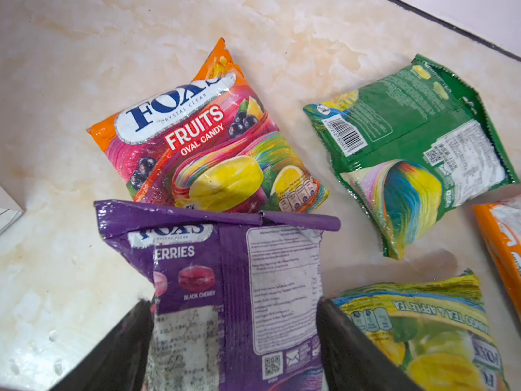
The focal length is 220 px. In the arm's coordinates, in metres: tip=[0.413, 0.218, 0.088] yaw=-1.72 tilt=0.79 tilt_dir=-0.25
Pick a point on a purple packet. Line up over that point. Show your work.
Purple packet: pixel (231, 267)
Going straight down, the gripper lands at: (233, 310)
Error right in the image: about -0.002 m
Error up in the image: about 0.017 m
Image right, in the arm's axes = (cos(yaw), sin(yaw)) = (cos(-1.72), sin(-1.72)) = (-0.149, -0.989)
Image up, in the arm's axes = (-sin(yaw), cos(yaw)) = (0.989, -0.149)
Move = error right * image right + error up * image up = -0.002 * (-0.149, -0.989) + 0.017 * (0.989, -0.149) = (0.017, -0.001) m
New position = tip + move = (0.413, 0.218) + (0.017, -0.001) = (0.430, 0.217) m
Length of the move = sqrt(0.017^2 + (-0.001)^2) = 0.017 m
Lined up before the move (within 0.02 m)? 0.017 < 0.02, so yes
